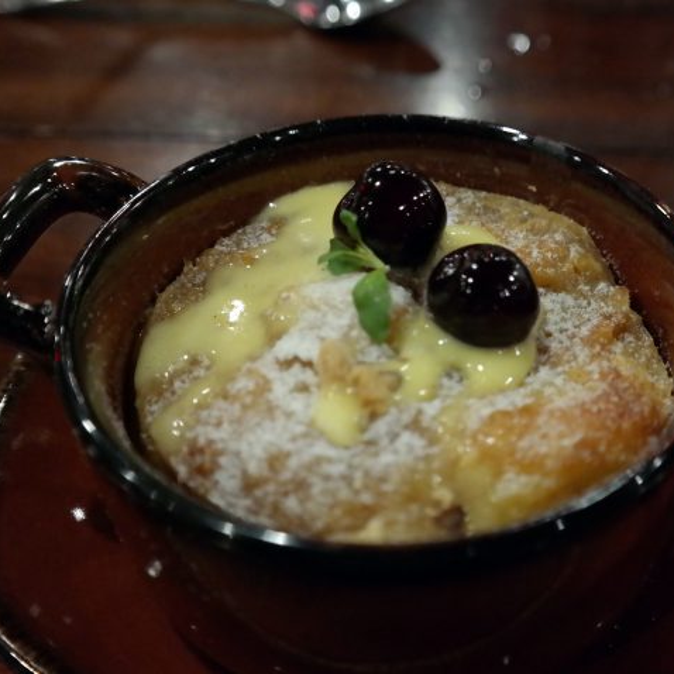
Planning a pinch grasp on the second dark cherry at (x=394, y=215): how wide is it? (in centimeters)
2.0 centimeters
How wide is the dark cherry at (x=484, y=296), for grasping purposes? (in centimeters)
1.9 centimeters
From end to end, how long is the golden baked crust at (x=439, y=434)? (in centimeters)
9.5 centimeters
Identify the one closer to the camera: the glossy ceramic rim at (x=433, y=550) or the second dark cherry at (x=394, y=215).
The glossy ceramic rim
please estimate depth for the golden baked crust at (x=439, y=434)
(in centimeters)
28.2 centimeters
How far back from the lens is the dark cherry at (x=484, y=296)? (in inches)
11.3 inches
